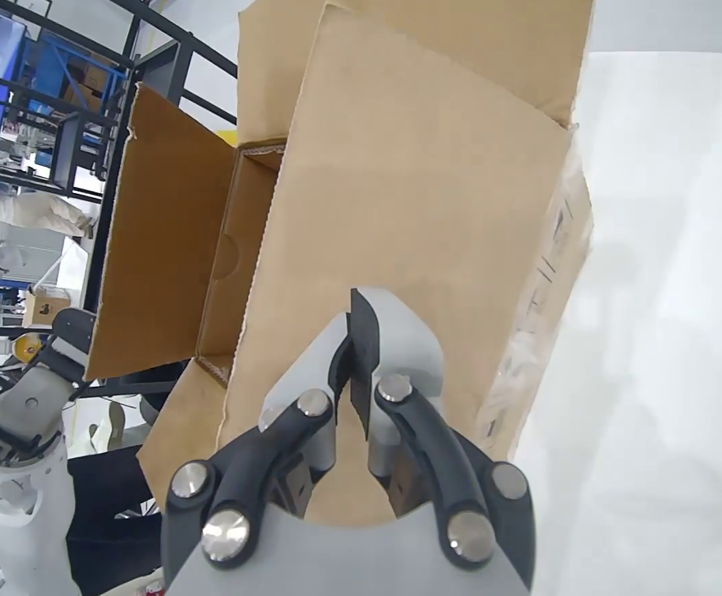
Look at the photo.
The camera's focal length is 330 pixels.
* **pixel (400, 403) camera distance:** 7.5cm.
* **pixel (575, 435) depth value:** 26.9cm.
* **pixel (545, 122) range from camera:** 14.5cm.
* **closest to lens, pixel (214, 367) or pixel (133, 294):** Pixel (133, 294).
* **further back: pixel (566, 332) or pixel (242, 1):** Pixel (242, 1).
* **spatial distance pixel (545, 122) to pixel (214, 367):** 34.2cm.
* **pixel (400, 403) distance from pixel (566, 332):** 26.4cm.
